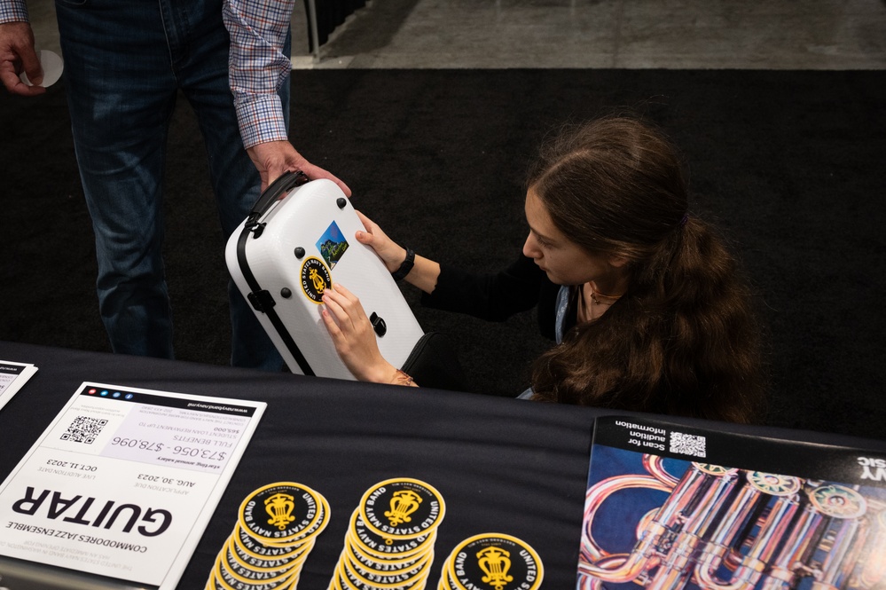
the young woman with long brown hair at x=600, y=284 span across: 0.43 metres
width (the stack of round stickers at x=270, y=538): 0.09 metres
length (the yellow and black sticker at x=386, y=543): 0.09 metres
the young woman with long brown hair at x=600, y=284 distance from lens: 1.65 metres
